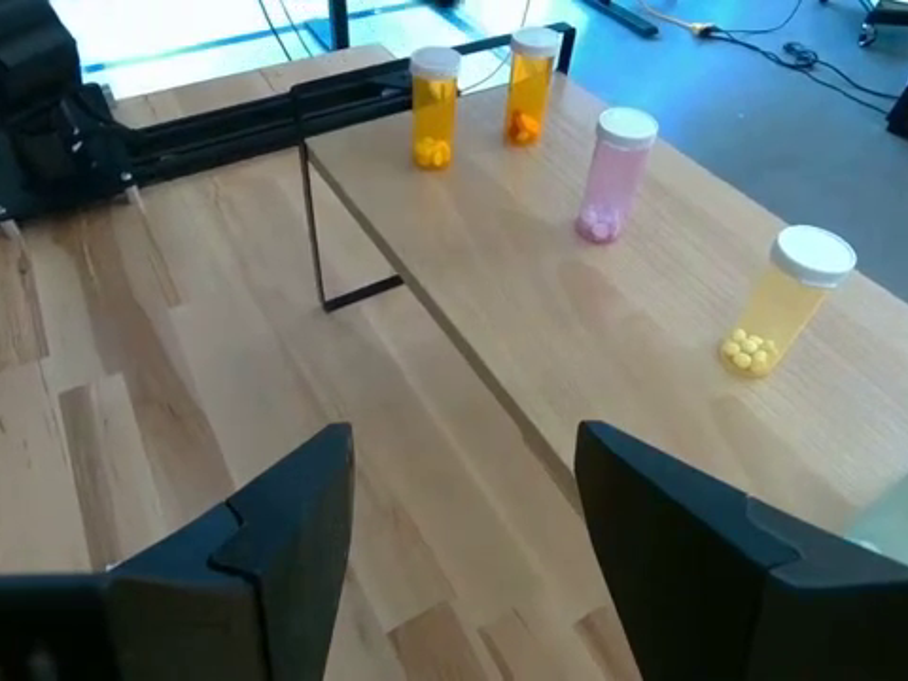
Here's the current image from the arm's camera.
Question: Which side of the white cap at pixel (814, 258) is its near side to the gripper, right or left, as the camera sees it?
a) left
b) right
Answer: a

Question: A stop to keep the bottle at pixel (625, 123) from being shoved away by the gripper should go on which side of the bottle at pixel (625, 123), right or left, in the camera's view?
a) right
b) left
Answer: a

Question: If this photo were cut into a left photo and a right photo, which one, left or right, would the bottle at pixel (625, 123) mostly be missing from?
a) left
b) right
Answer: a

